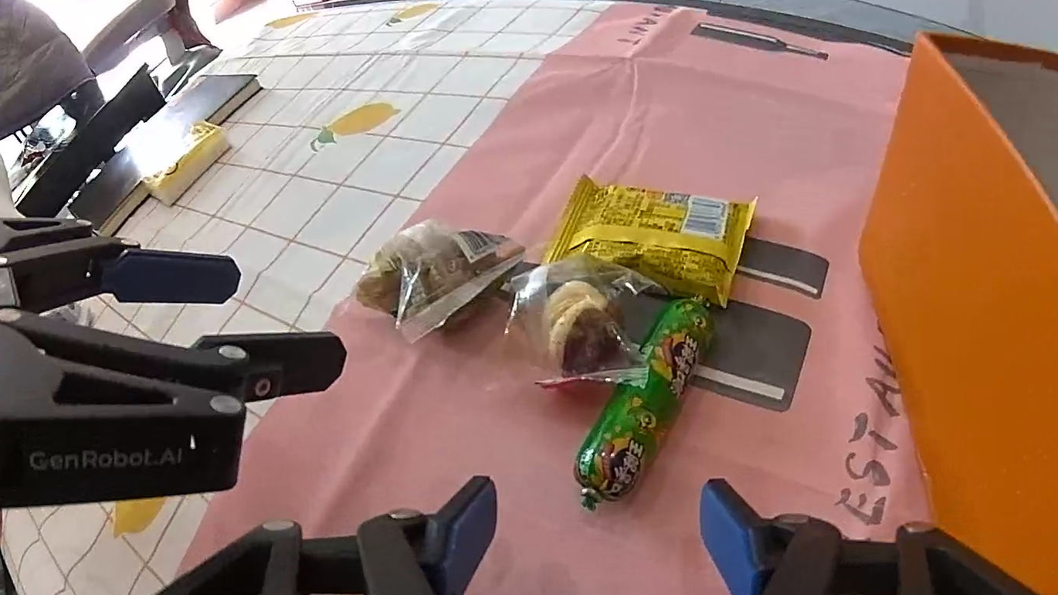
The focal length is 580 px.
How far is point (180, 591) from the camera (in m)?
0.056
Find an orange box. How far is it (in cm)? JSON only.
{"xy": [1039, 479], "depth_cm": 11.6}
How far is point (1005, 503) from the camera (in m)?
0.132
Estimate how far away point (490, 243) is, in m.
0.229
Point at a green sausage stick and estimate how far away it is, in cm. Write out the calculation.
Location: (623, 440)
Edge pixels: (616, 388), (672, 421)
Apparent size = √((672 - 616)² + (421 - 388)²) = 65 px
Physical size ≈ 2.3 cm
Depth = focal length × physical size / apparent size = 580 × 2.3 / 65 = 20.5 cm
